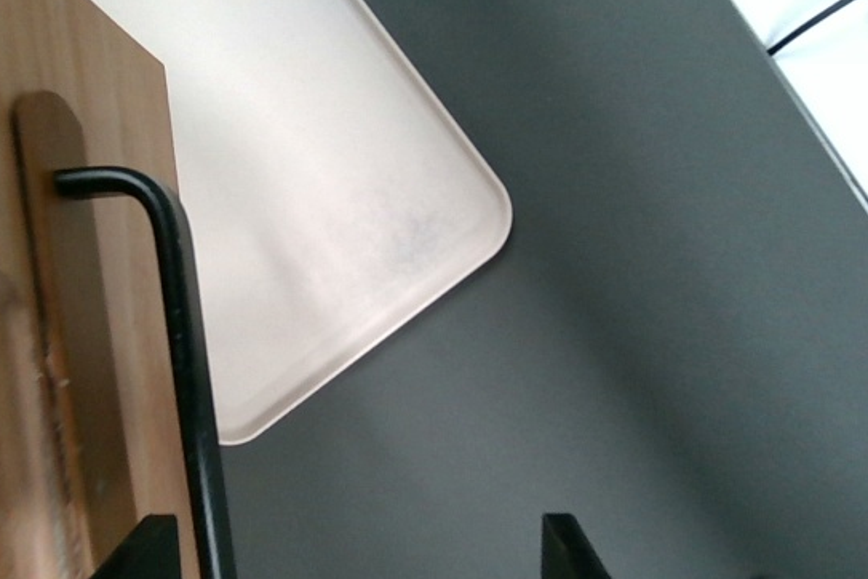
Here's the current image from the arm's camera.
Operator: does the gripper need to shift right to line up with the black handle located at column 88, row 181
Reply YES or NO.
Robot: NO
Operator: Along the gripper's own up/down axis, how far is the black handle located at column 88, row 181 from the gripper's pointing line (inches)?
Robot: up by 3.4
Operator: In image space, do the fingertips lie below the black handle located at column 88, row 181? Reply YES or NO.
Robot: YES
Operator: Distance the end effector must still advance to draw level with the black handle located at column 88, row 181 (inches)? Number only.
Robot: 0.6
